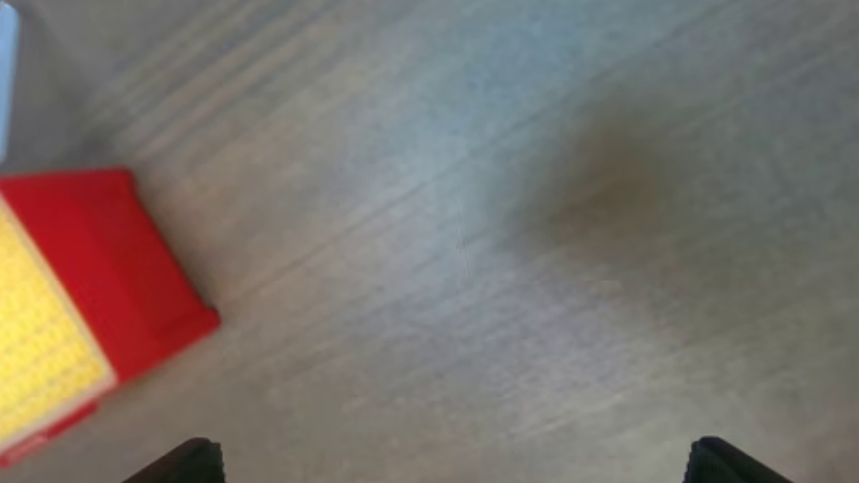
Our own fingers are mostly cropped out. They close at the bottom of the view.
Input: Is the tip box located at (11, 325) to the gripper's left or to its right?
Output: Left
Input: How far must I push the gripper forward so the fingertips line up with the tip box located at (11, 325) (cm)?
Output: ~10.7 cm
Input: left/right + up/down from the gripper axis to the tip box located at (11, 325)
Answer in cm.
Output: Left 16.3 cm and down 4.6 cm
